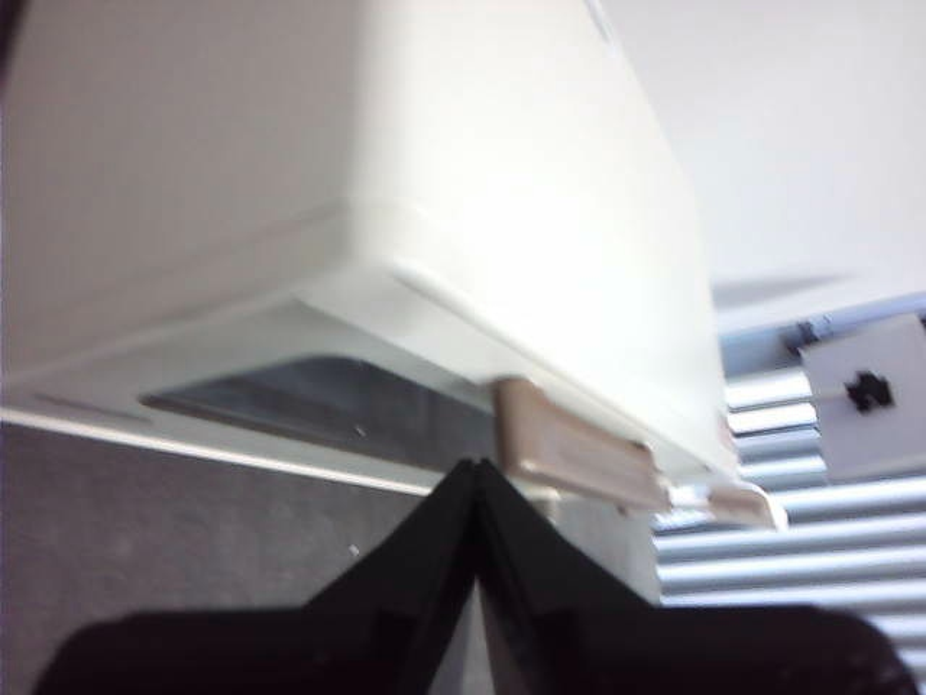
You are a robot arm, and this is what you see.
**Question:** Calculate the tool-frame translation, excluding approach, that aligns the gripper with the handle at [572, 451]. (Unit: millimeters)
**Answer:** 30 millimeters right, 33 millimeters down.

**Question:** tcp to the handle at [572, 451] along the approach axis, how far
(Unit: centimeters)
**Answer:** 8.0 centimeters.

